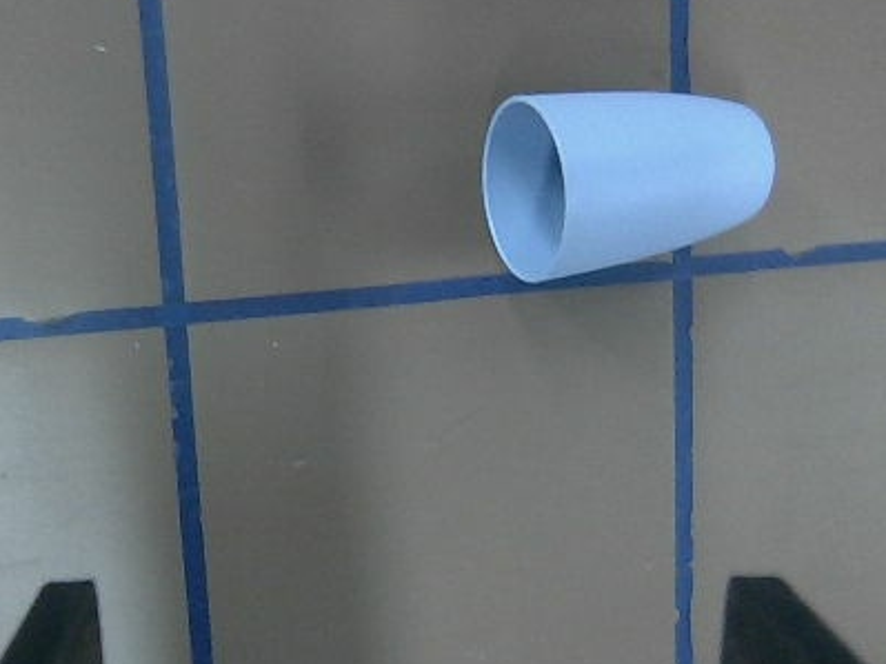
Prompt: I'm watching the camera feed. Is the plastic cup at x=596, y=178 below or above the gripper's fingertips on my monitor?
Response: above

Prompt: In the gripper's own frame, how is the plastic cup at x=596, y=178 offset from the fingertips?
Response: 8.4 centimeters right, 5.4 centimeters up, 26.6 centimeters forward

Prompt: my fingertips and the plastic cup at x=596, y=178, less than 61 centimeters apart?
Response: yes

